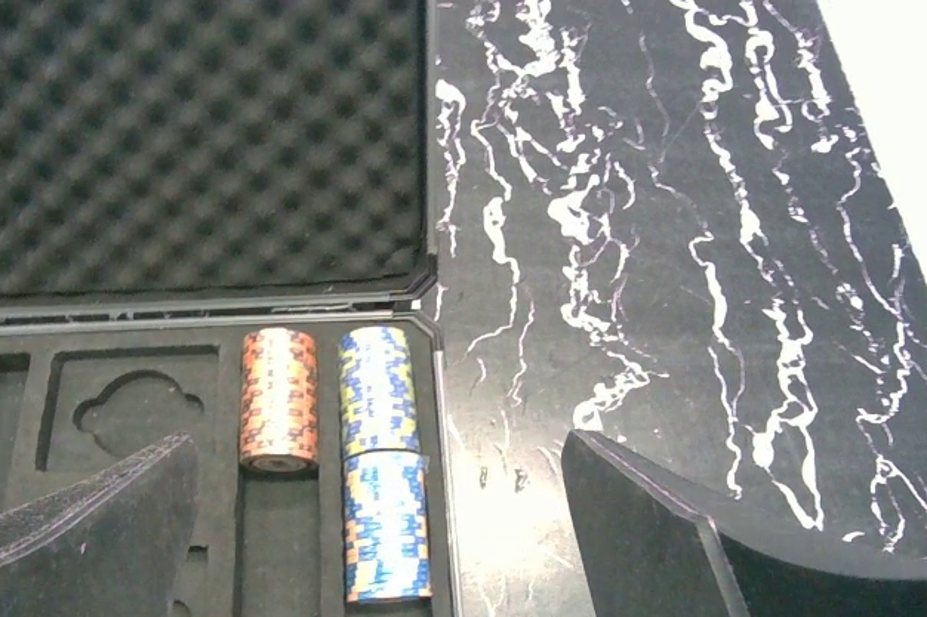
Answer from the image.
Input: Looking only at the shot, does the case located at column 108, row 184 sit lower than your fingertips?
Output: no
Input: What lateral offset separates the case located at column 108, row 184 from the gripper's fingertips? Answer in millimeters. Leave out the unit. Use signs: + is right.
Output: -153
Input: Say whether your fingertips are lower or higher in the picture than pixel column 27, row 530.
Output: higher
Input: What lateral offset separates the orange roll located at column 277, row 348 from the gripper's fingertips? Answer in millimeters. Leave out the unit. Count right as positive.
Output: -54
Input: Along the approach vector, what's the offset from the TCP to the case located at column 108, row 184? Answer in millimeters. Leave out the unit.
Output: 227
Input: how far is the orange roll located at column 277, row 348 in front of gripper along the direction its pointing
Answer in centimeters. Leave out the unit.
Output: 13.7
